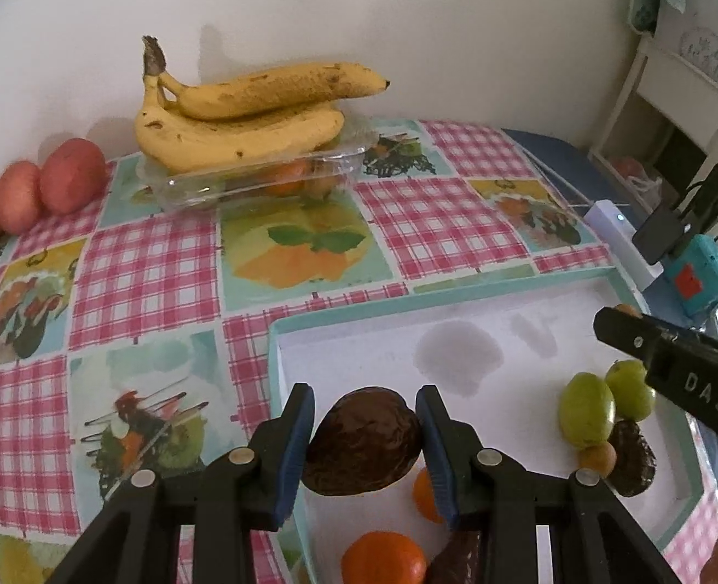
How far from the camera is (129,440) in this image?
151 mm

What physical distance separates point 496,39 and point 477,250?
316 mm

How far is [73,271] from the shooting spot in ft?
0.670

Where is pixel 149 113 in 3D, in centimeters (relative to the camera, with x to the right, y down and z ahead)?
(-15.4, -13.3, 18.6)

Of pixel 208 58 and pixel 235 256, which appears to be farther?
pixel 208 58

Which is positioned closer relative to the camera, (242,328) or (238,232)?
(242,328)

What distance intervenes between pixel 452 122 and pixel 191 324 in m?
0.400

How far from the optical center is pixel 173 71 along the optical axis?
260mm

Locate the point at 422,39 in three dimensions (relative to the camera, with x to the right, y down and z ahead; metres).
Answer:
(0.074, -0.300, 0.311)

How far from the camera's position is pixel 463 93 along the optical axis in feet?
1.255

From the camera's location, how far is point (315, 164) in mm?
230

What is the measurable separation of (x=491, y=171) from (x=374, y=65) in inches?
7.33

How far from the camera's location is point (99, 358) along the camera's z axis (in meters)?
0.171

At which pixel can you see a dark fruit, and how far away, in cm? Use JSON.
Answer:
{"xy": [629, 458], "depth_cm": 14.8}

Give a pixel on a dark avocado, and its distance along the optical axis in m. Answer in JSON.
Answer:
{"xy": [362, 445], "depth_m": 0.092}

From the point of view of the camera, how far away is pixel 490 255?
0.843 feet

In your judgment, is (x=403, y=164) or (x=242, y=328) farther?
(x=403, y=164)

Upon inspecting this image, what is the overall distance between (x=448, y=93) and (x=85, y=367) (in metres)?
0.482

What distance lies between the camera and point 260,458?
0.074m
